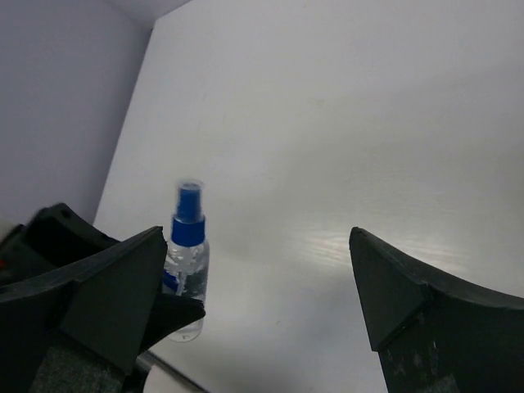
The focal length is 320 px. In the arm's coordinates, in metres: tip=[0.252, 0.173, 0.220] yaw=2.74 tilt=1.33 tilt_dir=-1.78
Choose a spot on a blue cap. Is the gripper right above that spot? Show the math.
Blue cap: at (188, 229)
Going straight down, the gripper lands at: (400, 280)
Error right in the picture ≈ -0.074 m
Error up in the picture ≈ 0.020 m
Picture right, in the arm's axes = (cos(yaw), sin(yaw)) = (cos(2.74), sin(2.74)) = (-0.920, 0.391)
Picture up, in the arm's axes = (-sin(yaw), cos(yaw)) = (-0.391, -0.920)
Move = error right × picture right + error up × picture up = -0.074 × (-0.920, 0.391) + 0.020 × (-0.391, -0.920) = (0.060, -0.047) m
New position = tip + move = (0.252, 0.173) + (0.060, -0.047) = (0.312, 0.126) m
Length of the move = √(0.060² + (-0.047)²) = 0.076 m
Lined up (within 0.02 m)? 0.076 ≥ 0.02, so no
